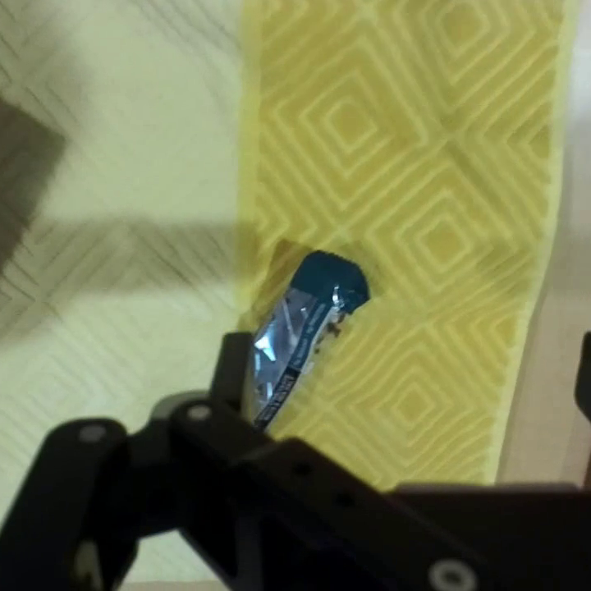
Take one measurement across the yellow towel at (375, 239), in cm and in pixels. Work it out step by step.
True size ≈ 16.7 cm
Edges: (244, 236), (550, 245)
Size in pixels = √((550 − 244)² + (245 − 236)²) = 306 px
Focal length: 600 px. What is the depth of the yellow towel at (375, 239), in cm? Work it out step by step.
Distance = focal length × true size ÷ size in pixels = 600 × 16.7 ÷ 306 = 32.7 cm
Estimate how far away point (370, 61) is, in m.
0.292
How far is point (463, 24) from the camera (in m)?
0.298
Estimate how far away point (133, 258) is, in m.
0.324
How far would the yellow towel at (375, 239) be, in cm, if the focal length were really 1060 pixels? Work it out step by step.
Distance = focal length × true size ÷ size in pixels = 1060 × 16.7 ÷ 306 = 57.8 cm
